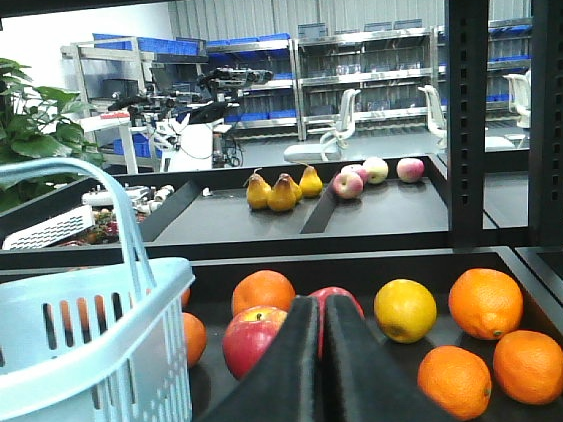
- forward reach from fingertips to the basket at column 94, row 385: 13.8 centimetres
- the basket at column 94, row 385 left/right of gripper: Left
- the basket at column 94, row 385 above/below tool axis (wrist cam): Down: 13.2 centimetres
